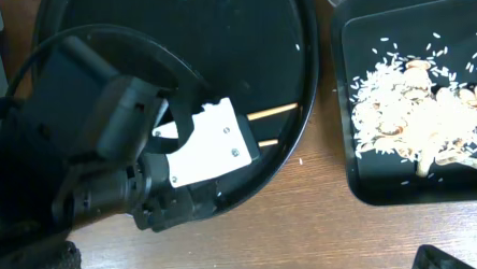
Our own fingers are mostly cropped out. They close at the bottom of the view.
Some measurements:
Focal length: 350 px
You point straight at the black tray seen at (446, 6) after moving 18.3 centimeters right and 4.5 centimeters up.
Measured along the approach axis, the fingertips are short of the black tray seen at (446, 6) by 26.6 centimeters.
